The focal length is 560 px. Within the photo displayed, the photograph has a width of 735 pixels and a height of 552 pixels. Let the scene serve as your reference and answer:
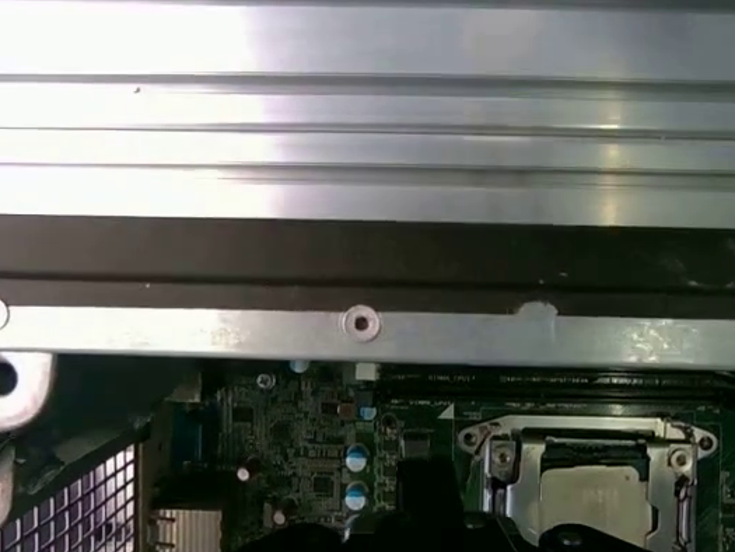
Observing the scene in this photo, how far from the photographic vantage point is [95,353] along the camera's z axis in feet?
0.25

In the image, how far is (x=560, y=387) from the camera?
21.7 centimetres

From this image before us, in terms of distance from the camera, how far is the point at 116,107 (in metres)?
0.26

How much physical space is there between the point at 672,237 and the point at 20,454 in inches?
4.24

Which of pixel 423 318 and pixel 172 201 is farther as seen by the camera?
pixel 172 201

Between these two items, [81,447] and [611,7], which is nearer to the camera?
[81,447]

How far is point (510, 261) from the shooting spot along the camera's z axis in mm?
71

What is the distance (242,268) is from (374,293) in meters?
0.02

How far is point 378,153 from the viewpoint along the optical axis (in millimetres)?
250

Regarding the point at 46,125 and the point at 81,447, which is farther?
the point at 46,125

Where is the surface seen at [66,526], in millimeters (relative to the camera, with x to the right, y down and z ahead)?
(-80, 66, 151)

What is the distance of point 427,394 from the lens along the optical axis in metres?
0.22

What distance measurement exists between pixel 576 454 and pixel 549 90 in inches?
6.13

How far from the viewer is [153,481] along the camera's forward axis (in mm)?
200

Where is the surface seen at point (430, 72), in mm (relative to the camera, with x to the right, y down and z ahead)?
(28, -91, 245)

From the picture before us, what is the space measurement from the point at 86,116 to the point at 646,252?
0.845ft

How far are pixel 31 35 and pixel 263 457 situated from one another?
214 millimetres

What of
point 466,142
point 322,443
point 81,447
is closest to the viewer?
point 81,447

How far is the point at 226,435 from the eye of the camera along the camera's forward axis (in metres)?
0.23

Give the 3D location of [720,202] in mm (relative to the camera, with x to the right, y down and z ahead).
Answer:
(158, -33, 240)

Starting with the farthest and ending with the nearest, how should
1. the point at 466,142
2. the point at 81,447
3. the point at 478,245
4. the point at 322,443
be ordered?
the point at 466,142
the point at 322,443
the point at 81,447
the point at 478,245

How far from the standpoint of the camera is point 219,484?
8.46 inches
